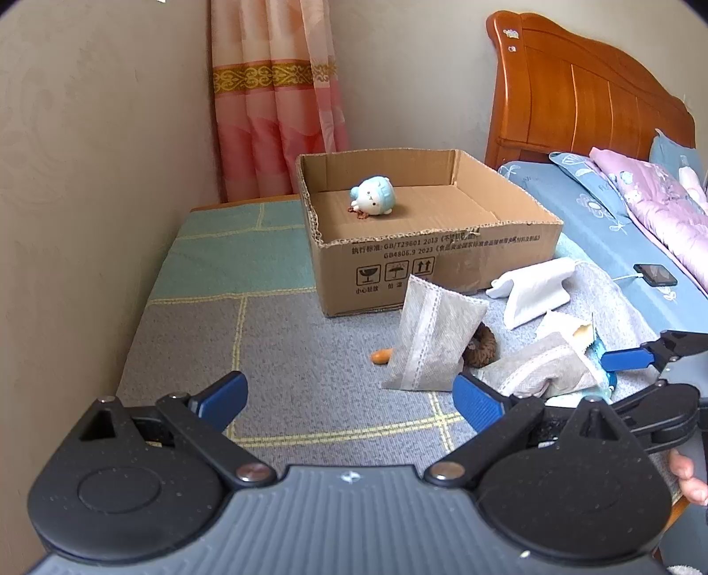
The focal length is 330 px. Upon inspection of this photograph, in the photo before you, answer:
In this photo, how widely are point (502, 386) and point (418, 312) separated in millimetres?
82

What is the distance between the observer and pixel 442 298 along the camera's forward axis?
24.1 cm

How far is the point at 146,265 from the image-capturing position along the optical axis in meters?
0.326

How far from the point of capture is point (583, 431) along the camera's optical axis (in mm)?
63

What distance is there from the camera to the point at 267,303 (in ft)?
0.980

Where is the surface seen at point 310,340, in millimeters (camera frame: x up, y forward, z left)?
(-35, 265, 33)

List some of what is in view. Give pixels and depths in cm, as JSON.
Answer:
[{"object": "cardboard box", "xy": [434, 261], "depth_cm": 26.7}]

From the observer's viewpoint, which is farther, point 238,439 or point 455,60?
point 455,60

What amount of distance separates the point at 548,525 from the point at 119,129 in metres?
0.413

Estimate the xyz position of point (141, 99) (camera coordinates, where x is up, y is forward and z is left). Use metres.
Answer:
(0.243, 0.289, 0.258)

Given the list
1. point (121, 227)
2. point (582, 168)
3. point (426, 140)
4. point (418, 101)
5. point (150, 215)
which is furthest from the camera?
point (426, 140)

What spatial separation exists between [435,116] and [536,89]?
412 mm

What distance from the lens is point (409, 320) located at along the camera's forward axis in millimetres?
235

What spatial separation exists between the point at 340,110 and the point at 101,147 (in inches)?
28.97

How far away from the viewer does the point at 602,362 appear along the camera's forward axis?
229mm

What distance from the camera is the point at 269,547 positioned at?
0.130 feet

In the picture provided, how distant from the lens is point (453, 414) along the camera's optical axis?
215 mm

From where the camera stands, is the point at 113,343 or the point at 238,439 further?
the point at 113,343
